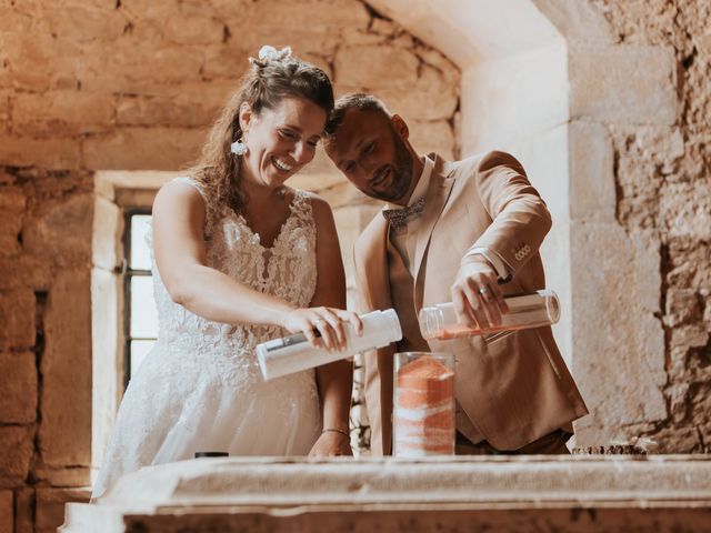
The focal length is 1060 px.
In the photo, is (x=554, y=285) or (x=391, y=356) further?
(x=554, y=285)

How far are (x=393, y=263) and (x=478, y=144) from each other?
1703 millimetres

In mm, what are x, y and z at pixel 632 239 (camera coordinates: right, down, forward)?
(931, -91, 3553)

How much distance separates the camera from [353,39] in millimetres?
4203

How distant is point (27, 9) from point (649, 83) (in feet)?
7.68

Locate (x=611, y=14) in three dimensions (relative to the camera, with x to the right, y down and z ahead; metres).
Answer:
(0.88, -0.87, 3.64)

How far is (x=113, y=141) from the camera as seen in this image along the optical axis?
13.2 feet

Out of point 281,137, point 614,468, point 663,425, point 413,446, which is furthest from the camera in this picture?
point 663,425

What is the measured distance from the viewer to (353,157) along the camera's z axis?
2.38 metres

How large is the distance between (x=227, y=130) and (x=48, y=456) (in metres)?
1.97

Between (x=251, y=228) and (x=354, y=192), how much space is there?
1.74 m

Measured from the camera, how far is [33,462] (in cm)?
387

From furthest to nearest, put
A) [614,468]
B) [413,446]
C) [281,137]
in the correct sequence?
1. [281,137]
2. [413,446]
3. [614,468]

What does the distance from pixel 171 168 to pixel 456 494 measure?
10.1 ft

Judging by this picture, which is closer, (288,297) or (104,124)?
(288,297)

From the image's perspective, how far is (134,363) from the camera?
13.9ft

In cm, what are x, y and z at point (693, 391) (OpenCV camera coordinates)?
(114, 42, 356)

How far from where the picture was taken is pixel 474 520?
3.46 feet

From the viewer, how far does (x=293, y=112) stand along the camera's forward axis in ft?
7.43

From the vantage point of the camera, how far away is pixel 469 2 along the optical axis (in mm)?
3807

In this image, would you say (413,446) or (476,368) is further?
(476,368)

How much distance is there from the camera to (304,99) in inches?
89.4

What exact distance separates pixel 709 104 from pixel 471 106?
91cm
